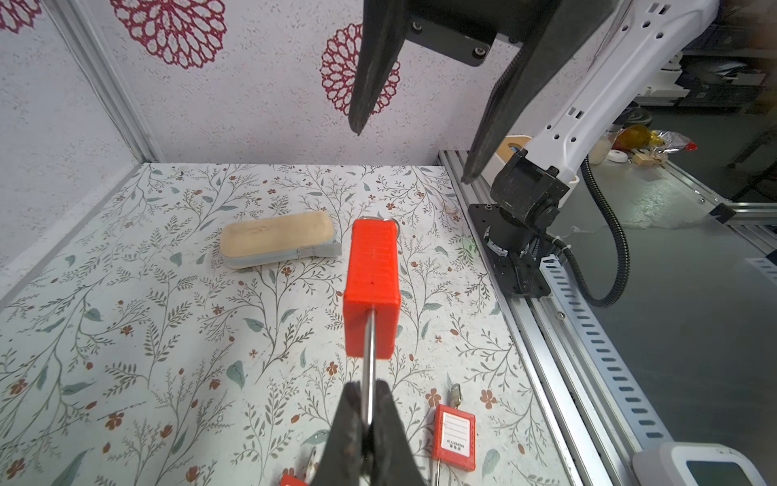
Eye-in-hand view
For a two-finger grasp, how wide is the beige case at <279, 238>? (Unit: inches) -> roughly 2.7 in
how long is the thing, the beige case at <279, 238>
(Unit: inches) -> roughly 6.7 in
